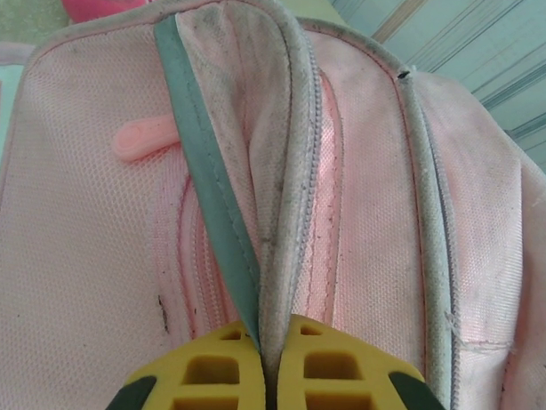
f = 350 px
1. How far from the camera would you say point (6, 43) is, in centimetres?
33.6 centimetres.
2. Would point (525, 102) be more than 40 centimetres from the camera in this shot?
Yes.
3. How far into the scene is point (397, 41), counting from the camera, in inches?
26.7 inches.
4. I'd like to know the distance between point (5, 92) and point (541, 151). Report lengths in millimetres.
770 millimetres.
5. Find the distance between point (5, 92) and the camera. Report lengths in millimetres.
316 millimetres.
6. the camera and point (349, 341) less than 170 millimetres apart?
Yes.
